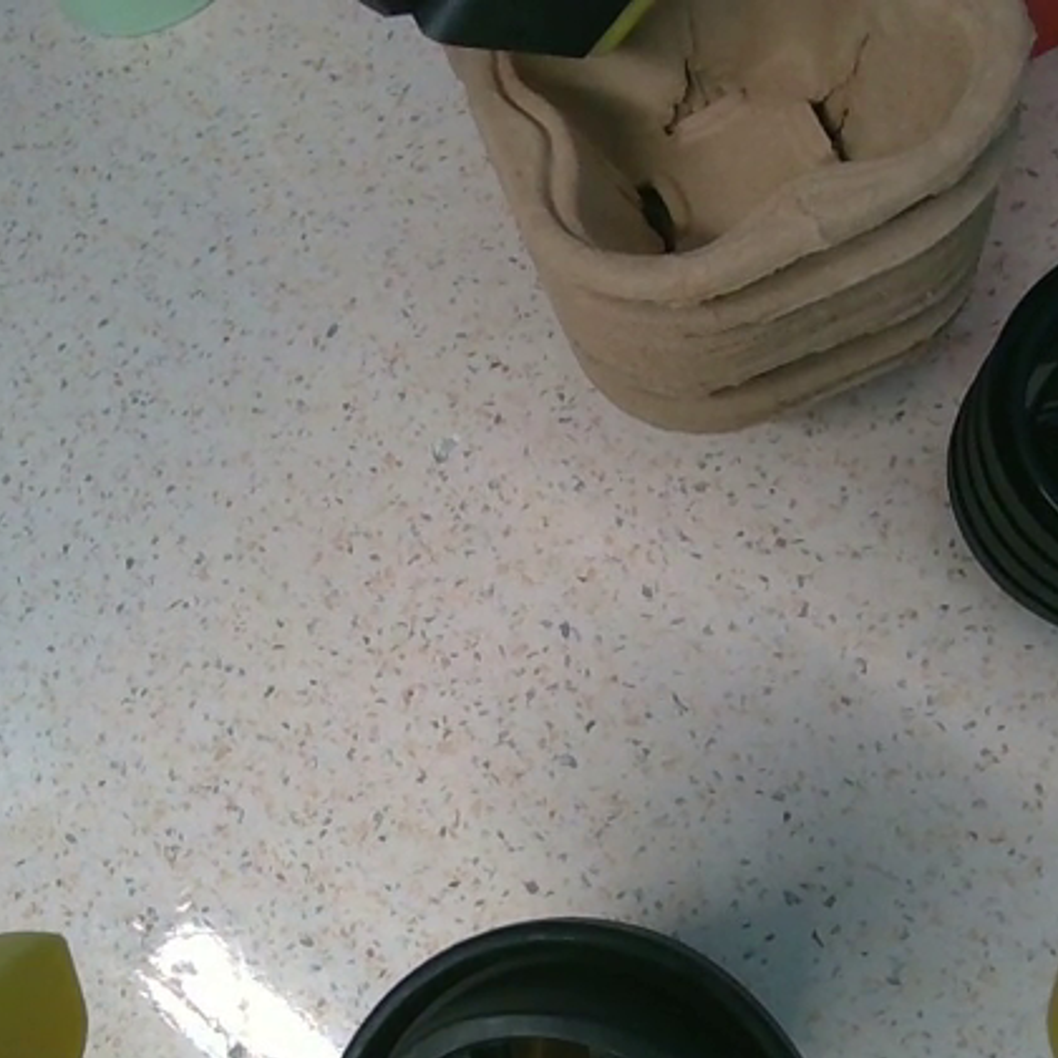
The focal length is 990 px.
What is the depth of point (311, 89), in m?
0.36
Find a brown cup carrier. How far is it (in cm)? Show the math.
Location: (827, 258)
Edge pixels: (531, 254), (1009, 141)
Apparent size = √((1009 − 531)² + (254 − 141)²) = 491 px
Actual size ≈ 9.5 cm
Distance = focal length × actual size ÷ apparent size = 990 × 9.5 ÷ 491 = 19.2 cm
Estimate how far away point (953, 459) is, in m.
0.25
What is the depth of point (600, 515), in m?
0.30
